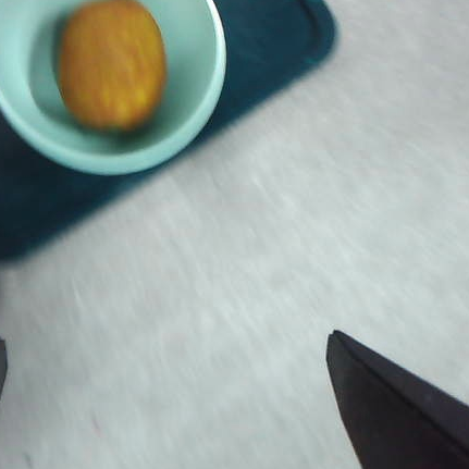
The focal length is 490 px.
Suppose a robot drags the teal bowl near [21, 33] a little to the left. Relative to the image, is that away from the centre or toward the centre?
away from the centre
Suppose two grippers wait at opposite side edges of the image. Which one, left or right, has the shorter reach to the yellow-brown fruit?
left
